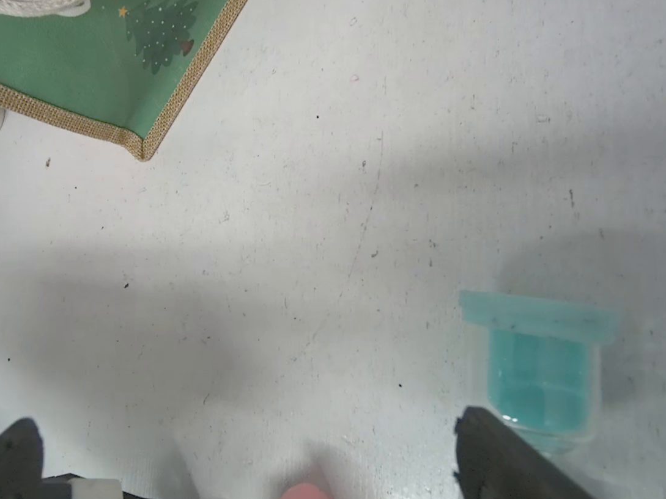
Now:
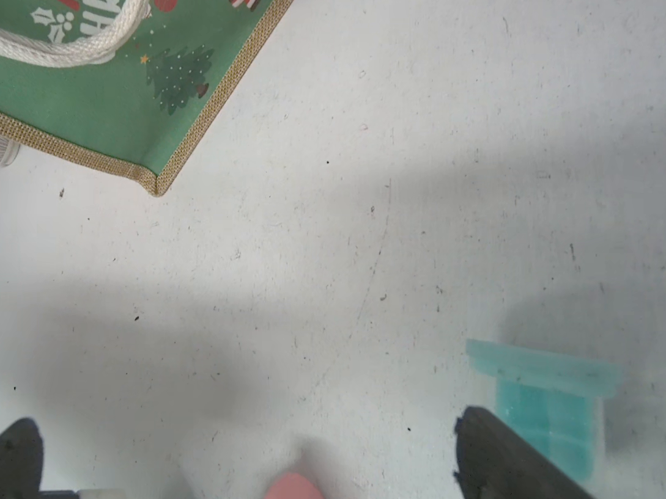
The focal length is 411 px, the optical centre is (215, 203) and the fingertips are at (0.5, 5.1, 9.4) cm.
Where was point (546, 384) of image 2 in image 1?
[541, 331]
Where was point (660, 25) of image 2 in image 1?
out of view
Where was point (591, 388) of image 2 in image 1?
[588, 334]
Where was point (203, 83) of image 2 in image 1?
[188, 40]
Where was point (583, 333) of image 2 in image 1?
[581, 281]
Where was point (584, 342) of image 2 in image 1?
[581, 290]
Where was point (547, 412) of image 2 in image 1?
[542, 362]
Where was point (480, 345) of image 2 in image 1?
[474, 295]
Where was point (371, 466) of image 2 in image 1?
[362, 423]
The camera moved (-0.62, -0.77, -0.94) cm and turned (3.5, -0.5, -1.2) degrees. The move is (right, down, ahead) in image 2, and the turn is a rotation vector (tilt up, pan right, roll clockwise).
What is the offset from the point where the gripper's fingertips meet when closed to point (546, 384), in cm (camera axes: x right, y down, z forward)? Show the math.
In image 1: (541, 331)
Lens distortion: small, but non-square pixels can throw off triangulation
Depth by eye: about 14.0 cm
Right of the camera: about 11.3 cm
Down from the camera: about 5.8 cm
Offset = (right, down, depth) - fingertips = (11.3, 5.8, 14.0) - (0.5, 5.1, 9.4) = (10.8, 0.7, 4.6) cm
Between the fingers? no
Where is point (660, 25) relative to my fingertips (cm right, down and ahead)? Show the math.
In image 1: out of view, so can't triangulate
Depth by eye: about 16.1 cm
Right of the camera: about 17.5 cm
Down from the camera: about -6.6 cm
Offset = (right, down, depth) - fingertips = (17.5, -6.6, 16.1) - (0.5, 5.1, 9.4) = (17.0, -11.7, 6.7) cm
Between the fingers? no
